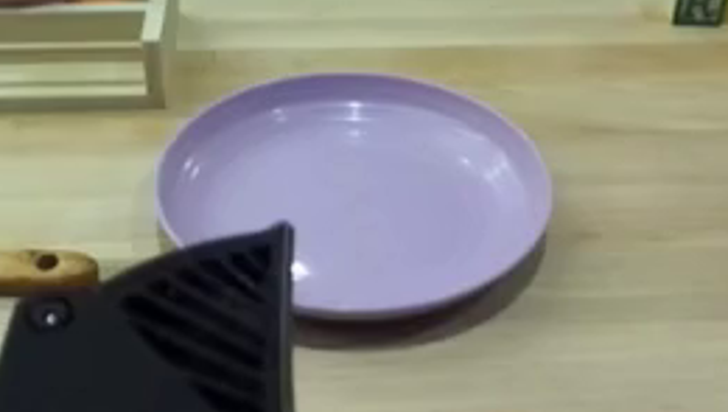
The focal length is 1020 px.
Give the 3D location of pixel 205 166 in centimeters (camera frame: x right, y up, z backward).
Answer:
(-7.6, 1.9, -48.1)

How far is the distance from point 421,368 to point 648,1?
1.153 feet

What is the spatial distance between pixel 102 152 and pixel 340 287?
15.4 cm

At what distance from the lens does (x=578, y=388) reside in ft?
1.300

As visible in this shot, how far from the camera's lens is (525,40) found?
607 millimetres

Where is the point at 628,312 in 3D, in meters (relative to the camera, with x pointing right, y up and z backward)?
(0.108, -0.043, -0.430)

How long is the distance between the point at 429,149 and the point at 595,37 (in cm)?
16.5

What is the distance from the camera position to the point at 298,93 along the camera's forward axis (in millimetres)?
519

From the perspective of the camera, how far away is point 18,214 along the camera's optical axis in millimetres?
463

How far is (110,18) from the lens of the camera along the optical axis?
1.774ft

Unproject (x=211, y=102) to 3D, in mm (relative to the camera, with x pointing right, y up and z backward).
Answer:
(-82, 56, -544)

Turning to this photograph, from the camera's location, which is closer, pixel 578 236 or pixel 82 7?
pixel 578 236

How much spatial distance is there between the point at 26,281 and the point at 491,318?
192mm

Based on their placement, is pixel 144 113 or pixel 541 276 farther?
pixel 144 113

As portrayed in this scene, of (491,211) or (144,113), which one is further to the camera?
(144,113)

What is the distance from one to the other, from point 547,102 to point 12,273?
0.959 ft

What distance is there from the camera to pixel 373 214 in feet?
1.532

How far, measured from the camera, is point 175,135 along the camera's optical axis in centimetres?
47.5

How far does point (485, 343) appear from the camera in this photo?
0.412 meters

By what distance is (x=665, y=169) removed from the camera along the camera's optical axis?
50.9cm

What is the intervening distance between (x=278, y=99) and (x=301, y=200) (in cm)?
6.8
